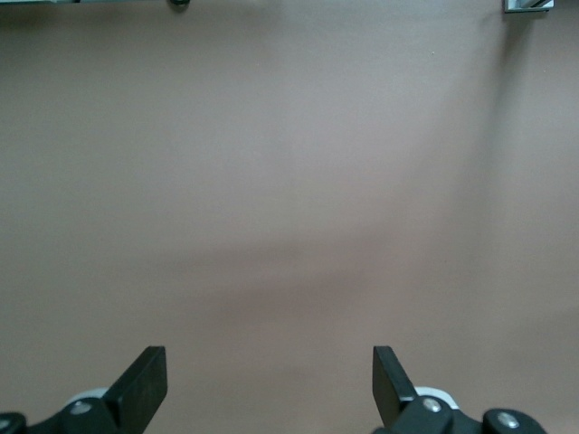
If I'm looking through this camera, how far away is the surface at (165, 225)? About 0.573m.
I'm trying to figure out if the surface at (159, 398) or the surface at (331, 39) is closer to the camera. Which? The surface at (159, 398).
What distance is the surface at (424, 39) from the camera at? About 0.573m.
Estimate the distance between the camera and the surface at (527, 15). About 0.583m.
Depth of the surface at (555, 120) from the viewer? About 0.608m.
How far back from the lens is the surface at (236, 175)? About 0.574m.
